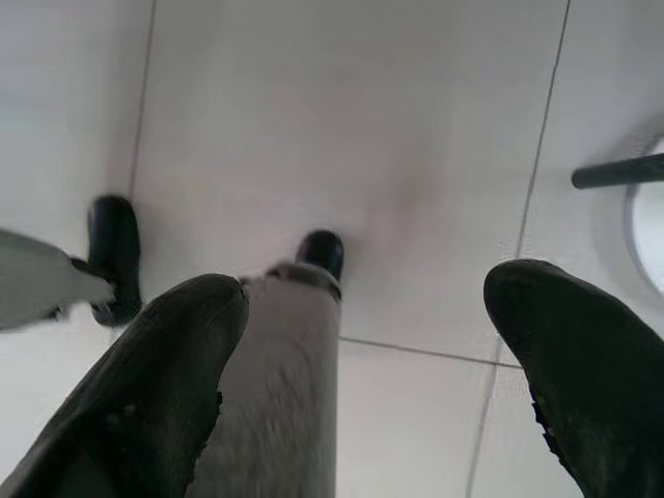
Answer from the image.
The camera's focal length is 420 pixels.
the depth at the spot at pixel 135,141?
Approximately 581 millimeters

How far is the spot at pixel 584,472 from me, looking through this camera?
Approximately 69 millimeters

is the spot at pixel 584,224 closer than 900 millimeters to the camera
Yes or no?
Yes

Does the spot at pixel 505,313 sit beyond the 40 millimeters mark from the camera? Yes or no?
Yes

